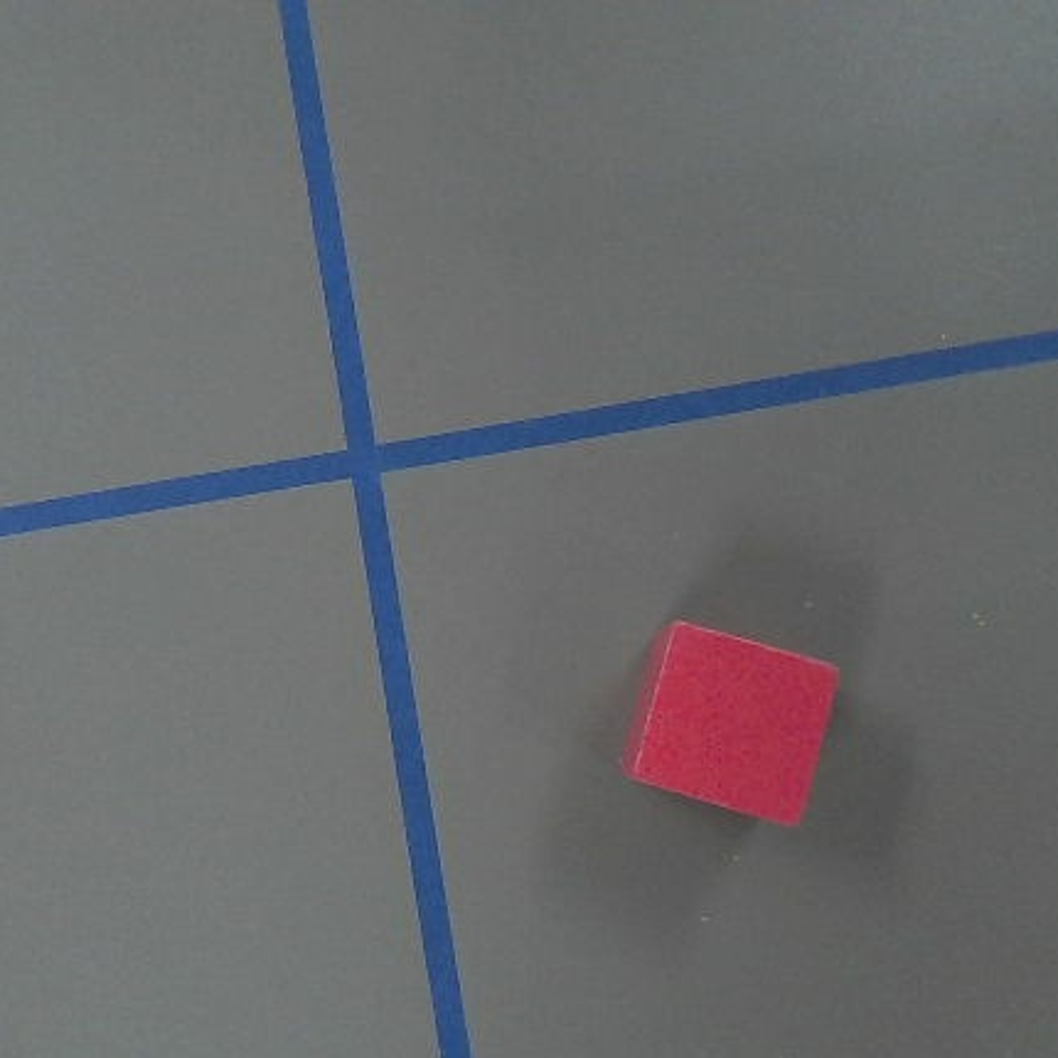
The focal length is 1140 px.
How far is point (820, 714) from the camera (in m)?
0.338
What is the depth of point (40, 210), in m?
0.413
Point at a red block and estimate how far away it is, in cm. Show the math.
Position in the image: (736, 712)
Opposite edges: (644, 697), (819, 746)
Size in the image = √((819 − 644)² + (746 − 697)²) = 182 px
True size ≈ 5.3 cm
Distance from the camera = focal length × true size / size in the image = 1140 × 5.3 / 182 = 33.2 cm
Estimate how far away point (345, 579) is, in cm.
39.8
